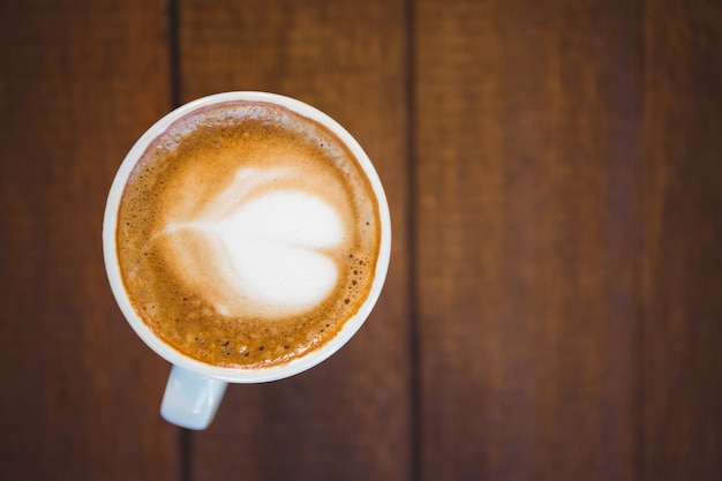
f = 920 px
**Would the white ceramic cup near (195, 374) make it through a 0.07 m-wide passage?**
No

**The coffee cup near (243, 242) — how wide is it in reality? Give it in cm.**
The coffee cup near (243, 242) is roughly 9.1 cm across.

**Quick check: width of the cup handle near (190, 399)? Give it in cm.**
In reality, the cup handle near (190, 399) is 2.0 cm wide.

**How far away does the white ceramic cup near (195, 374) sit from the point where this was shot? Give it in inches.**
The white ceramic cup near (195, 374) appears at a camera distance of 11.3 in.

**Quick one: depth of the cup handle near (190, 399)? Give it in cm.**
The distance from the camera to the cup handle near (190, 399) is 28.5 cm.

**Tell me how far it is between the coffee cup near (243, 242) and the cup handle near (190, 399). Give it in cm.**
A string stretched from the coffee cup near (243, 242) to the cup handle near (190, 399) would measure 5.1 cm.

